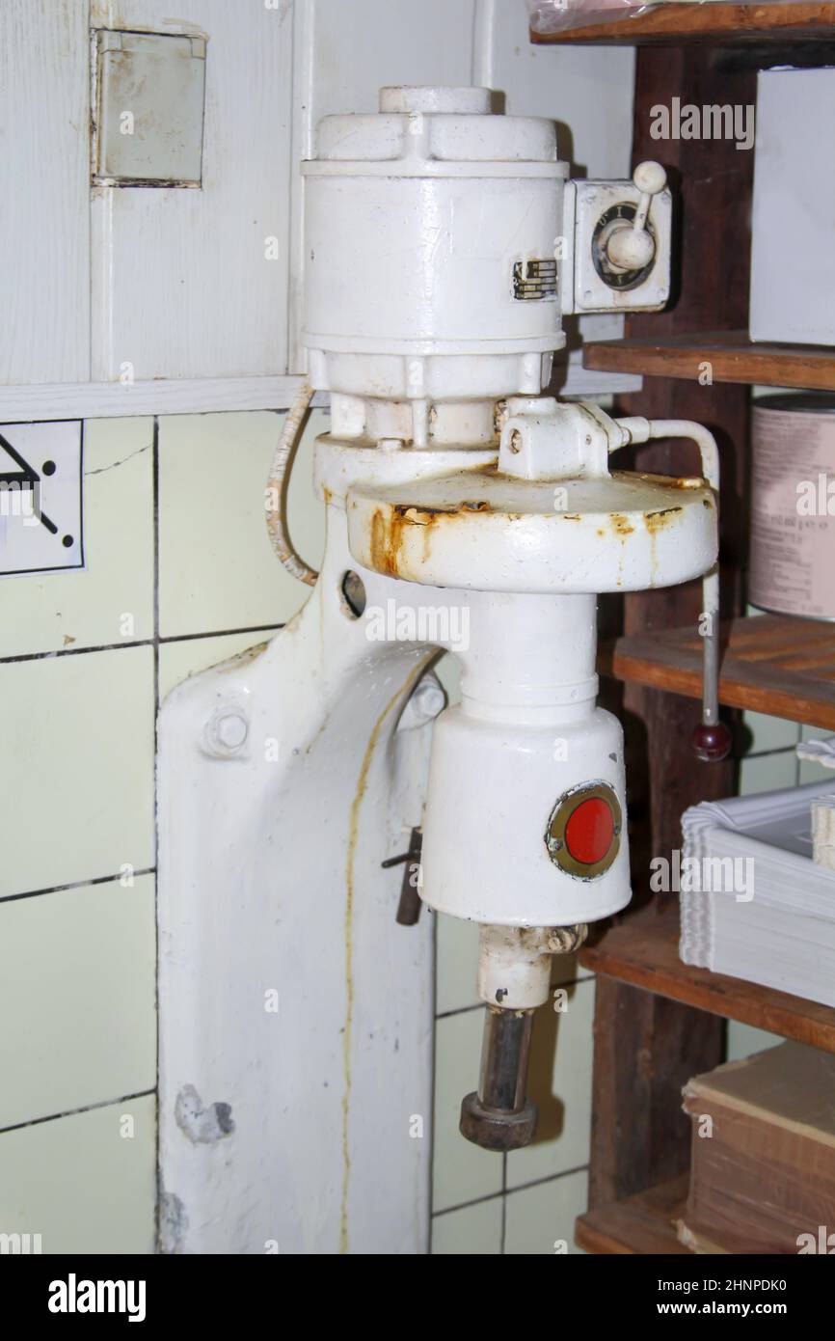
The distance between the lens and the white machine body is 1.54 m.
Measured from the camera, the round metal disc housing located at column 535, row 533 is 1.35 m away.
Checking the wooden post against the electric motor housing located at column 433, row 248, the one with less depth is the electric motor housing.
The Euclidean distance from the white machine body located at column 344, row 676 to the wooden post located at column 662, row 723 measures 0.31 m.
